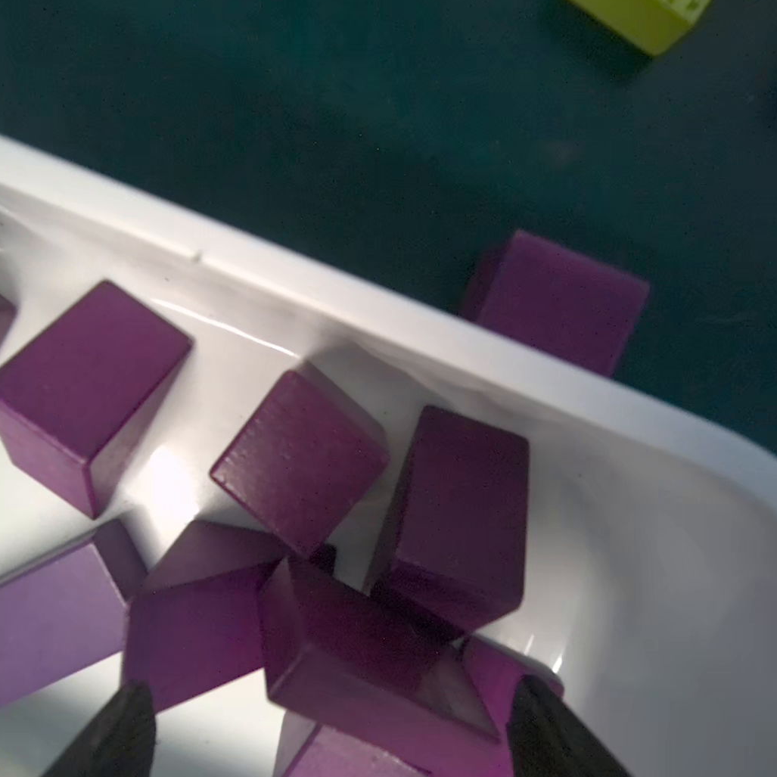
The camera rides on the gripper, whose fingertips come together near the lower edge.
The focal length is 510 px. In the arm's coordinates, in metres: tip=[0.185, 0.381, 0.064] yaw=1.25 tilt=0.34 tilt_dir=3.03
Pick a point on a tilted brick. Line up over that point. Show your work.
Tilted brick: at (379, 657)
Spot straight below the gripper: (322, 703)
Error right in the image ≈ 0.011 m
Error up in the image ≈ 0.005 m
Image right, in the arm's axes = (cos(yaw), sin(yaw)) = (cos(1.25), sin(1.25)) = (0.315, 0.949)
Image up, in the arm's axes = (-sin(yaw), cos(yaw)) = (-0.949, 0.315)
Move = error right × image right + error up × image up = 0.011 × (0.315, 0.949) + 0.005 × (-0.949, 0.315) = (-0.001, 0.012) m
Target = tip + move = (0.185, 0.381) + (-0.001, 0.012) = (0.184, 0.393) m
Distance to move = √((-0.001)² + 0.012²) = 0.012 m
Lined up before the move (within 0.02 m)? 0.012 < 0.02, so yes
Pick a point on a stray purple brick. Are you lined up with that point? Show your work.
Stray purple brick: at (558, 303)
Spot straight below the gripper: (322, 703)
Error right in the image ≈ 0.046 m
Error up in the image ≈ 0.073 m
Image right, in the arm's axes = (cos(yaw), sin(yaw)) = (cos(1.25), sin(1.25)) = (0.315, 0.949)
Image up, in the arm's axes = (-sin(yaw), cos(yaw)) = (-0.949, 0.315)
Move = error right × image right + error up × image up = 0.046 × (0.315, 0.949) + 0.073 × (-0.949, 0.315) = (-0.055, 0.067) m
Target = tip + move = (0.185, 0.381) + (-0.055, 0.067) = (0.130, 0.448) m
Distance to move = √((-0.055)² + 0.067²) = 0.087 m
Lined up (within 0.02 m)? 0.087 ≥ 0.02, so no
